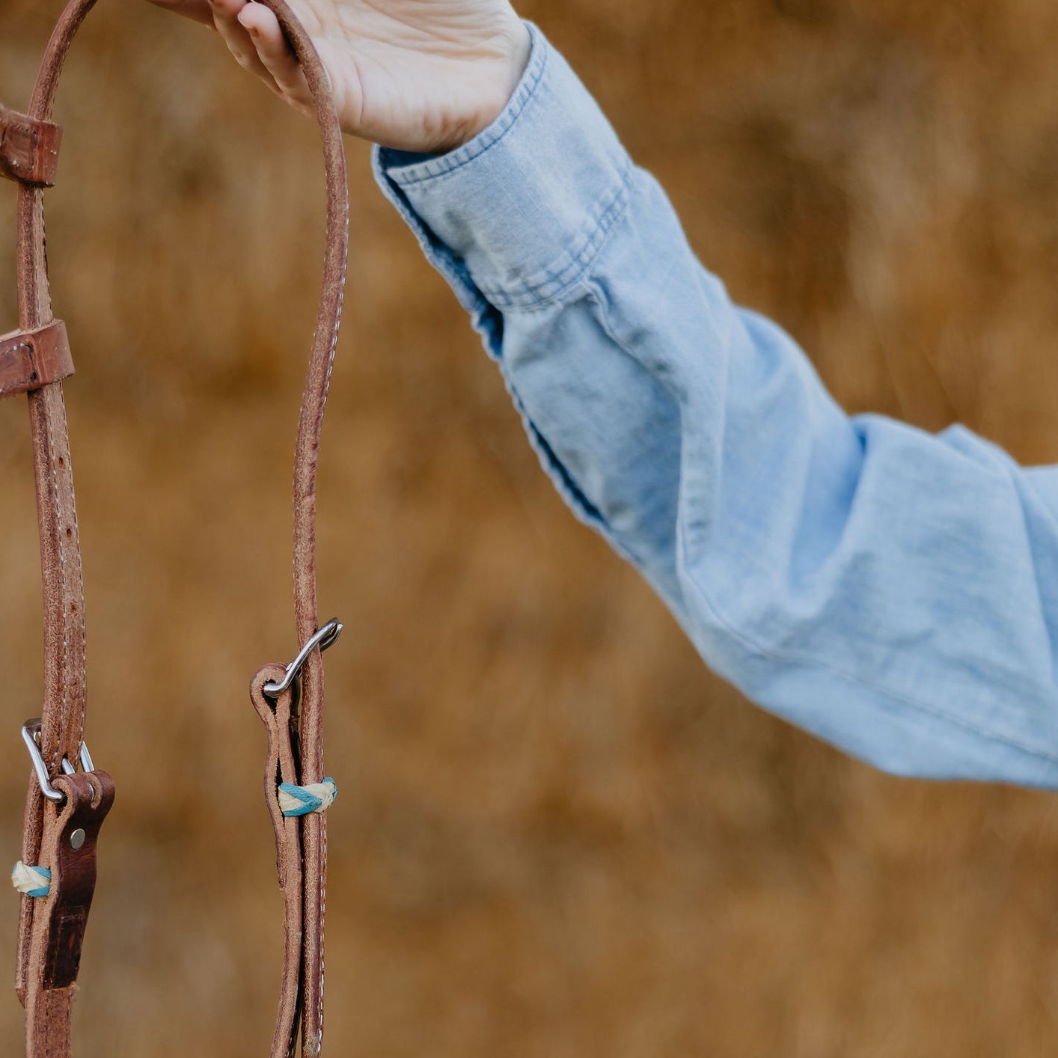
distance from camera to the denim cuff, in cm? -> 78.7 centimetres.
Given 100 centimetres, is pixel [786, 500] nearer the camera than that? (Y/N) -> Y.
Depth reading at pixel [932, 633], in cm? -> 87.2 centimetres.
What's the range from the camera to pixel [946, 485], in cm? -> 86.9 centimetres.
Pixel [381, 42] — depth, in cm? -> 77.8 centimetres.
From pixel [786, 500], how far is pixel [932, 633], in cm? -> 9.4 centimetres.
